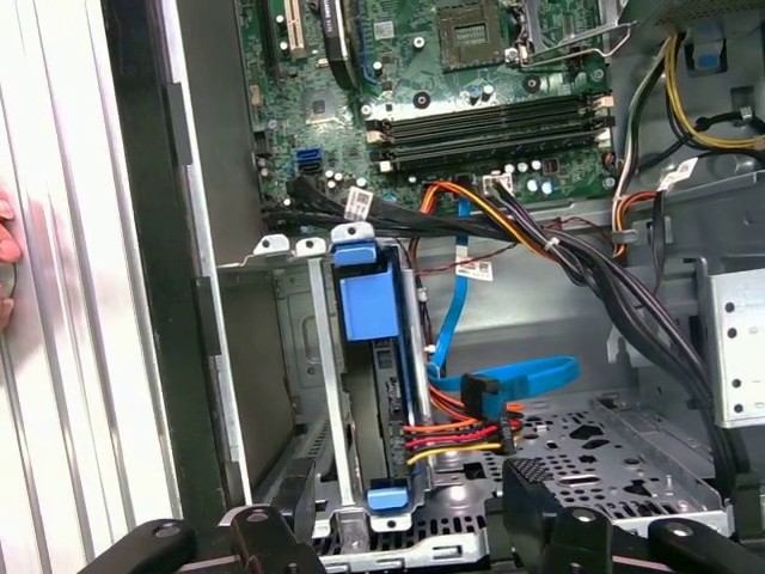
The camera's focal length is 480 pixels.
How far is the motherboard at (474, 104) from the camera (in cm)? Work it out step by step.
Real size ≈ 23.9 cm
Edge pixels: (251, 104), (612, 104)
Size in the image = 612 − 251 = 361 px
Depth = focal length × real size / size in the image = 480 × 23.9 / 361 = 31.8 cm
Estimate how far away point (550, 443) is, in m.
0.293
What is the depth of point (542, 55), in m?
0.316
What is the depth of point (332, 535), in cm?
20.3
